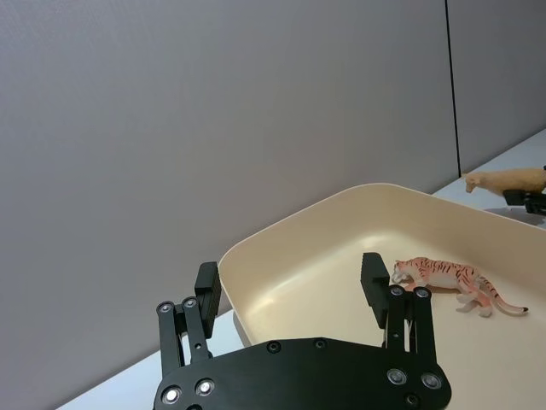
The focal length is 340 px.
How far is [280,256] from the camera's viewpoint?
404mm

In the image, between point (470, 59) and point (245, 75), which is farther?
point (470, 59)

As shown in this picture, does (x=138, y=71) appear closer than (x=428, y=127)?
Yes

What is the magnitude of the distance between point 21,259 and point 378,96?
1.458 ft

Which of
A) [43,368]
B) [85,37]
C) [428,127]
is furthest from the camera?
[428,127]

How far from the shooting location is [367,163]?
0.470 meters

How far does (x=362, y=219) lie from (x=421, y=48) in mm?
256

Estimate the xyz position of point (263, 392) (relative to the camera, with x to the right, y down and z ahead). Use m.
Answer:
(-0.003, 0.062, 0.112)

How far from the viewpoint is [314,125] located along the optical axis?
0.415 metres

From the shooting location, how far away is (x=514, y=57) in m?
0.574

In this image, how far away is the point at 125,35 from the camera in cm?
29.6

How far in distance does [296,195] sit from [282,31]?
18.9 cm

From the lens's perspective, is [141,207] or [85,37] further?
[141,207]

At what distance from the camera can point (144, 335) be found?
1.246ft

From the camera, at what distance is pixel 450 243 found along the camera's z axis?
0.374 meters

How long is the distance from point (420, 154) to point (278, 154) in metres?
0.249

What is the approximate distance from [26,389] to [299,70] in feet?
1.438

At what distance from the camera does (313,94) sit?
0.404 meters

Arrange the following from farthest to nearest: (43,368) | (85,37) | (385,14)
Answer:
(385,14), (43,368), (85,37)

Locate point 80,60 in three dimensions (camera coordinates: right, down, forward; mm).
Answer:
(-164, -125, 285)

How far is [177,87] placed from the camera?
1.077ft

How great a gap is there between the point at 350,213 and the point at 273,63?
20.5 cm

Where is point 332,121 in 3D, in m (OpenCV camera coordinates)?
(0.076, -0.108, 0.426)
